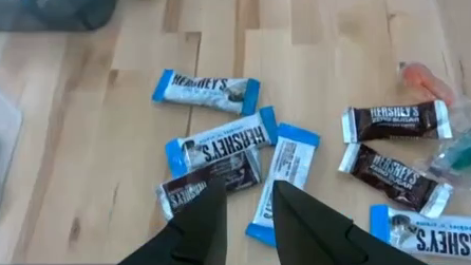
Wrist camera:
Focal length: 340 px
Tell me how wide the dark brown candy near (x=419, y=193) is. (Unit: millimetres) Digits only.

26

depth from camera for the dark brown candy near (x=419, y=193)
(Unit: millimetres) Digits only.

238

